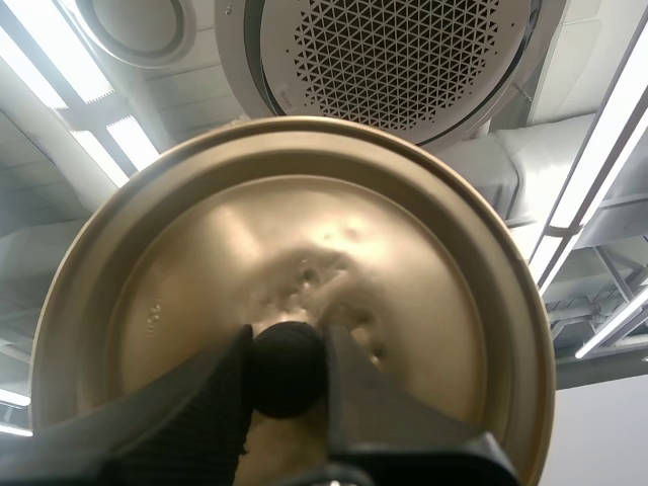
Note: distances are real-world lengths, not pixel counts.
The estimated distance from the spot at pixel [5, 229] to the spot at pixel [533, 32] is 2.92 m.
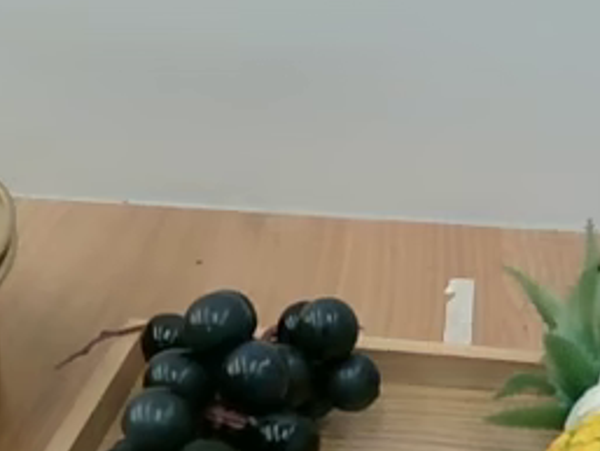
The estimated distance from the spot at pixel [115, 412] to the spot at pixel [17, 178] is 0.23 m.
